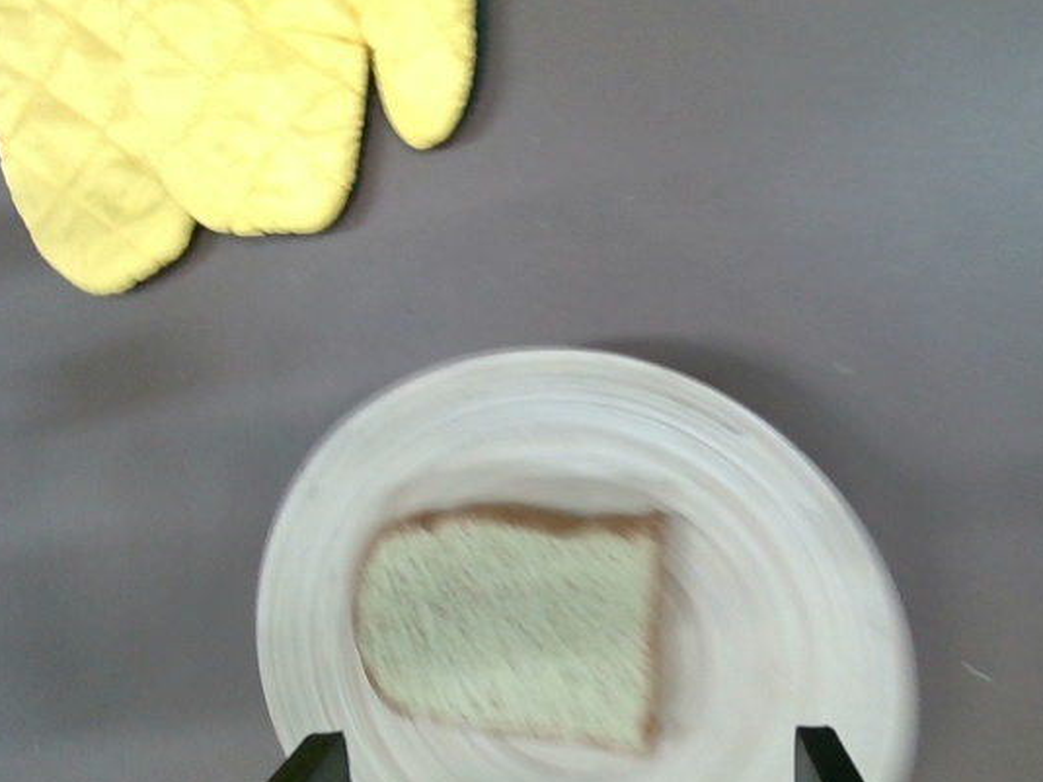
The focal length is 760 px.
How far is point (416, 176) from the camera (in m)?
0.33
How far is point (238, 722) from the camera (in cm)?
41.3
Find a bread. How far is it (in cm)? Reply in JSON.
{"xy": [507, 621], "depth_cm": 35.0}
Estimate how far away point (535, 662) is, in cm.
35.3
